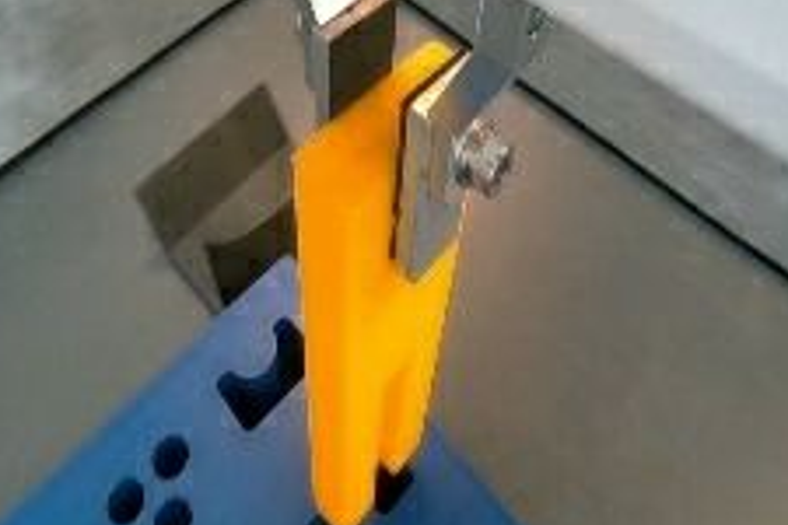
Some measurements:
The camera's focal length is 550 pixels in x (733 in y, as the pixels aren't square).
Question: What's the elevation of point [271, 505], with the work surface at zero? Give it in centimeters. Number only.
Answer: 4.9

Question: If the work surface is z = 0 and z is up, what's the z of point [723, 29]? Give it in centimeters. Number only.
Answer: 27.1

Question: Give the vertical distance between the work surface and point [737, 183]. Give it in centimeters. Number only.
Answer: 2.1

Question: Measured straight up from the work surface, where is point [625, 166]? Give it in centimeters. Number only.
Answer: 0.0

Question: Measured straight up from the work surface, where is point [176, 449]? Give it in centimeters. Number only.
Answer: 4.1

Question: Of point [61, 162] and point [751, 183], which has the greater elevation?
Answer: point [751, 183]

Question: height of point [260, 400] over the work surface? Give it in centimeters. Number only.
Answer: 3.0

